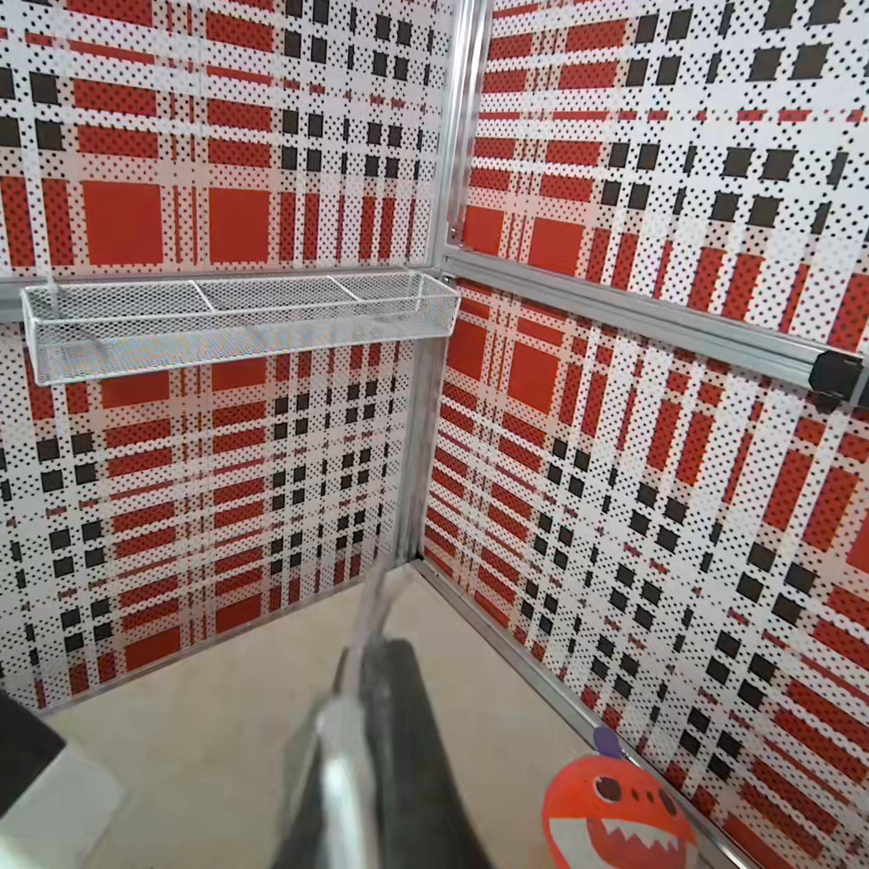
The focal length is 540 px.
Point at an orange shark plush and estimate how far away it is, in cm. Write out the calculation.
Pixel: (614, 825)
Endpoints: (542, 814), (684, 814)
Size in the image = 684 - 542 = 142 px
True size ≈ 12.1 cm
Distance from the camera = focal length × true size / size in the image = 540 × 12.1 / 142 = 46.0 cm
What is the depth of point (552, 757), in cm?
59.4
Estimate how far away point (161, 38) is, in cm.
48.4
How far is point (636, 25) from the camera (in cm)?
50.9
